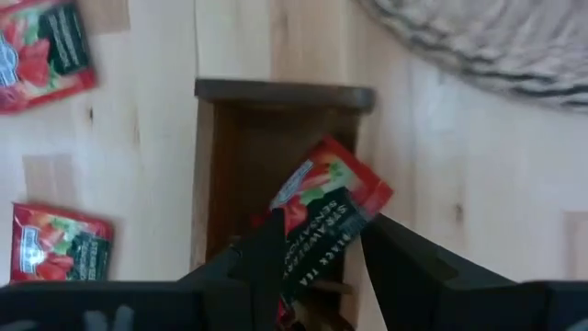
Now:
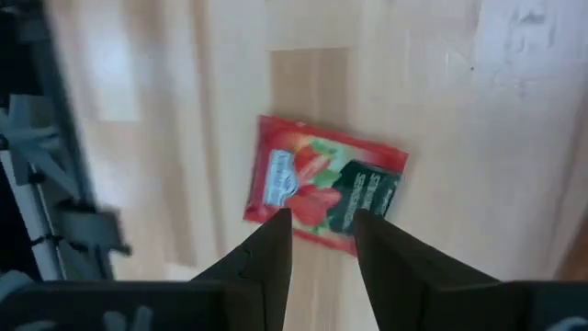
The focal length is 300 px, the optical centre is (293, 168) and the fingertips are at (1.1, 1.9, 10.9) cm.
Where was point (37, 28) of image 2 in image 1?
out of view
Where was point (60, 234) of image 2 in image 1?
out of view
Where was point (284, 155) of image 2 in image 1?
[32, 232]
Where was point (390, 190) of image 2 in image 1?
[106, 253]
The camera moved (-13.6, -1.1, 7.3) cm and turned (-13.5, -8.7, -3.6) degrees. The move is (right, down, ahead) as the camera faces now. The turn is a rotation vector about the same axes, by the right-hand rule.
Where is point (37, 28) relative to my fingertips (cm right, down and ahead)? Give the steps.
In image 1: out of view, so can't triangulate
Estimated depth ≈ 17.6 cm
Right of the camera ≈ -15.2 cm
Down from the camera ≈ -8.3 cm
Offset = (right, down, depth) - fingertips = (-15.2, -8.3, 17.6) - (1.1, 1.9, 10.9) = (-16.3, -10.2, 6.7) cm
Would the fingertips close on that exact spot? no
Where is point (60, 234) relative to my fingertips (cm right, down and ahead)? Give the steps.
In image 1: out of view, so can't triangulate
Estimated depth ≈ 22.4 cm
Right of the camera ≈ -17.7 cm
Down from the camera ≈ 5.0 cm
Offset = (right, down, depth) - fingertips = (-17.7, 5.0, 22.4) - (1.1, 1.9, 10.9) = (-18.8, 3.1, 11.5) cm
Would the fingertips close on that exact spot? no
